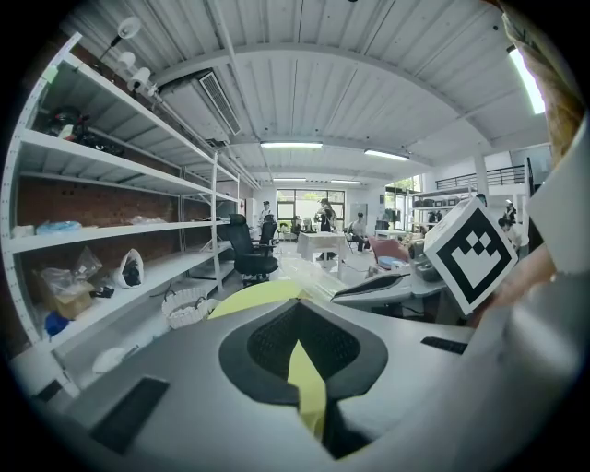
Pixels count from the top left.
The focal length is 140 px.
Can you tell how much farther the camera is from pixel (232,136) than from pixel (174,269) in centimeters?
150
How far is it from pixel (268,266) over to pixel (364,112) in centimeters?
297
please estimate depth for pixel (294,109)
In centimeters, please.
191
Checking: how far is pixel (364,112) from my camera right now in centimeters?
184
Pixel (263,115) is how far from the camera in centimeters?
204
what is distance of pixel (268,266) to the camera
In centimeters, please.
175
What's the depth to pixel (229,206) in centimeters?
278
